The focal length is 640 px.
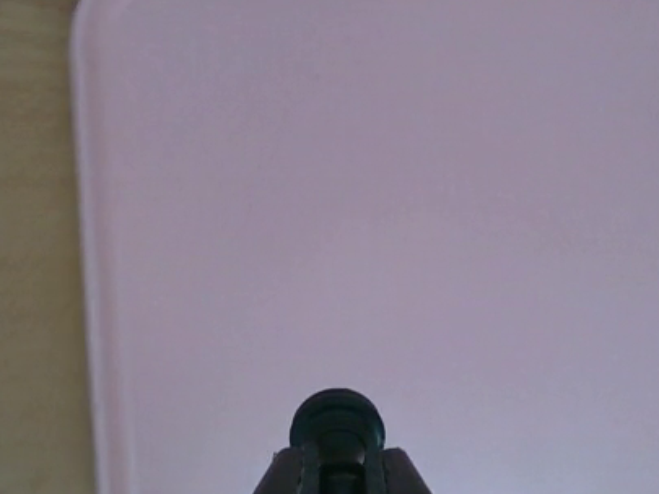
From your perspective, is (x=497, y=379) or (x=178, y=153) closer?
(x=178, y=153)

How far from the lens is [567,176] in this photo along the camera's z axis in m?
0.228

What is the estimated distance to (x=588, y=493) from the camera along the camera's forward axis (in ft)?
0.799

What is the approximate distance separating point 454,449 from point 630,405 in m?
0.071

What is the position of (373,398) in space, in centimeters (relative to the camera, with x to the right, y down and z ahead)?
(1.6, 5.5, 22.9)

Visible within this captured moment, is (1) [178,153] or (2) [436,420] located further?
(2) [436,420]

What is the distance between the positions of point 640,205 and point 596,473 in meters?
0.105

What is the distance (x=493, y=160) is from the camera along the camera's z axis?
22.4cm

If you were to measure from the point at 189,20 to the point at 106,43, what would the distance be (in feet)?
0.089

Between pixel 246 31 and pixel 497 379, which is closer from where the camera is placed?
pixel 246 31

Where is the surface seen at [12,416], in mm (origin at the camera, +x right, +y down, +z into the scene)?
(-109, 58, 217)

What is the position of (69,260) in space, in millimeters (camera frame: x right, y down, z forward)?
(-87, 5, 213)

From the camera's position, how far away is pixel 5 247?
210 millimetres

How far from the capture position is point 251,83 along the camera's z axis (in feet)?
0.693

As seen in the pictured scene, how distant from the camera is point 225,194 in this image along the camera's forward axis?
0.703ft

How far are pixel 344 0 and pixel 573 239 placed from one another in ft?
0.385

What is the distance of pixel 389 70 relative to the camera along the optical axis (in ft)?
0.709

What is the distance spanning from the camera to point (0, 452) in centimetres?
21.8

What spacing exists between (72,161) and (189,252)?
4.8cm

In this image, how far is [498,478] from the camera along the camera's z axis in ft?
0.782

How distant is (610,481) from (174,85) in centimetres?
21.9
